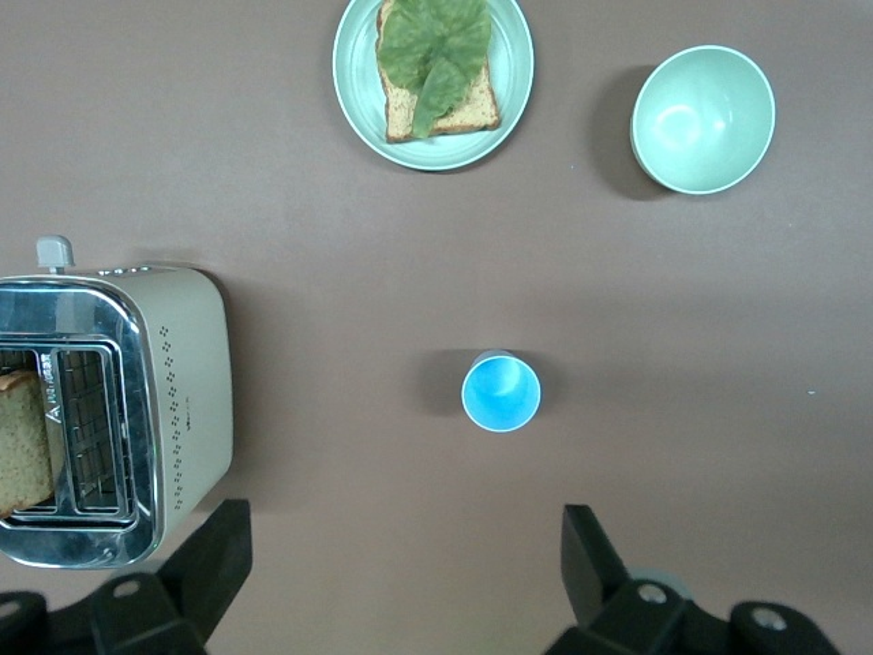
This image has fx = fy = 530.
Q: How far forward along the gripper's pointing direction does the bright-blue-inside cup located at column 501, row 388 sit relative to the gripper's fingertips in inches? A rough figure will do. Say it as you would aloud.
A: Seventeen inches.
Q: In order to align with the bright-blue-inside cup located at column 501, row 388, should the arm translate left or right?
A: Right.
